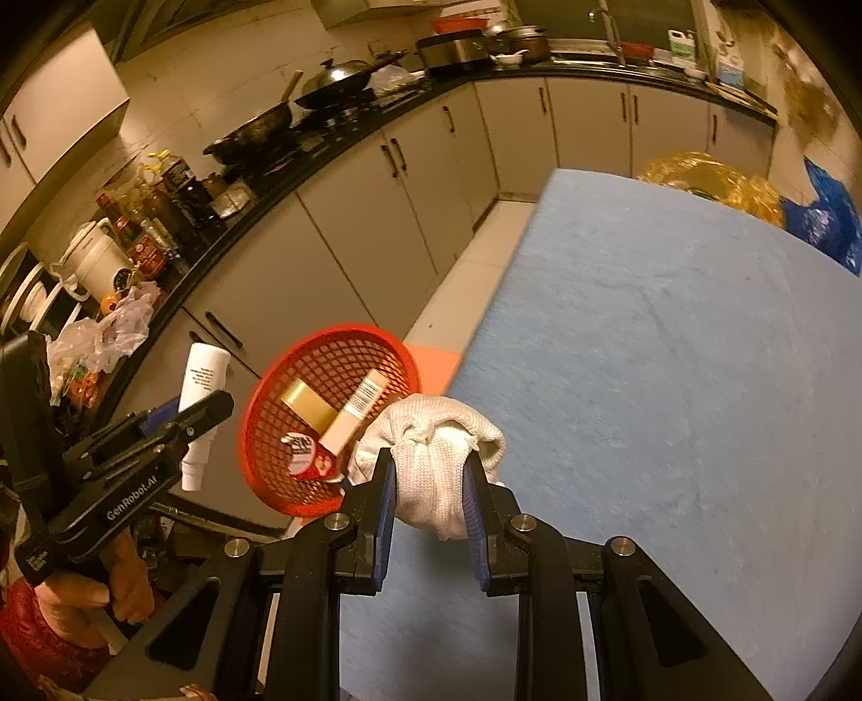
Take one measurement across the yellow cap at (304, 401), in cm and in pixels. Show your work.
Physical size: about 6.2 cm
Edge pixels: (287, 387), (330, 424)
Apparent size = sqrt((330 - 287)^2 + (424 - 387)^2) = 57 px
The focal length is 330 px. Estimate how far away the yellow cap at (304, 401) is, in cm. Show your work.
Distance from the camera = focal length * physical size / apparent size = 330 * 6.2 / 57 = 35.9 cm
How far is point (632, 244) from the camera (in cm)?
31.5
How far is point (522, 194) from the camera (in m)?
1.59
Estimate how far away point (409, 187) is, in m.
1.04
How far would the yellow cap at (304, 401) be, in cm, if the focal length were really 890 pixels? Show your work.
Distance from the camera = focal length * physical size / apparent size = 890 * 6.2 / 57 = 96.8 cm
